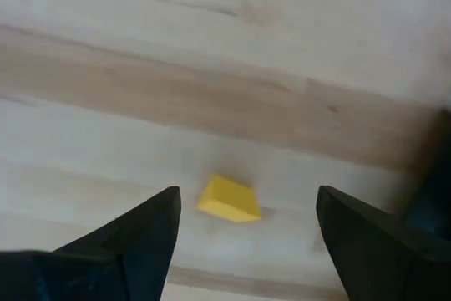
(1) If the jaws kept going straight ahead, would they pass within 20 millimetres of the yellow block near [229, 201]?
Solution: no
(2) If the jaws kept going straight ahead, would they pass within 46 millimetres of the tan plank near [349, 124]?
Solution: no
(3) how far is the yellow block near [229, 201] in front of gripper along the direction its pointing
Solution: 5.4 centimetres.
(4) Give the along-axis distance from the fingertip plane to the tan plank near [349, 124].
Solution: 7.1 centimetres more.
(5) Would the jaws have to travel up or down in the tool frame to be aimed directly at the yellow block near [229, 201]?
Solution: Move the gripper down.
